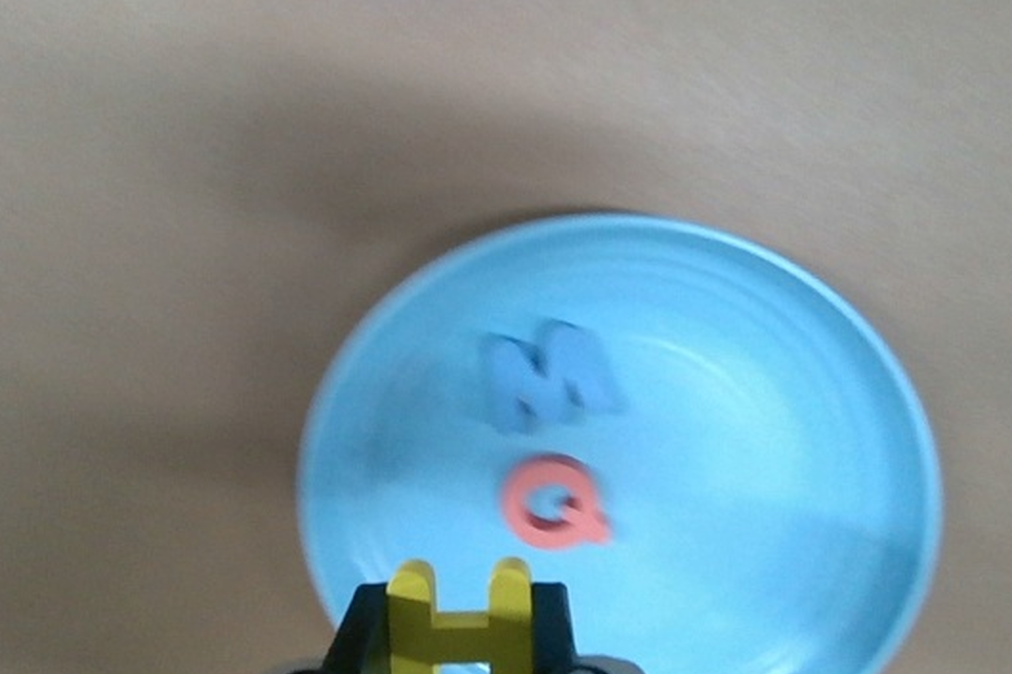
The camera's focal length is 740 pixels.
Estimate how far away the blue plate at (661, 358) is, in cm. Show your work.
True size ≈ 18.9 cm
Edges: (328, 374), (939, 530)
Apparent size = √((939 − 328)² + (530 − 374)²) = 631 px
Depth = focal length × true size ÷ apparent size = 740 × 18.9 ÷ 631 = 22.2 cm
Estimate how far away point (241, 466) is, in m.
0.266
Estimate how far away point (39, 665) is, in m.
0.299
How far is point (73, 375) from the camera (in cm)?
26.2
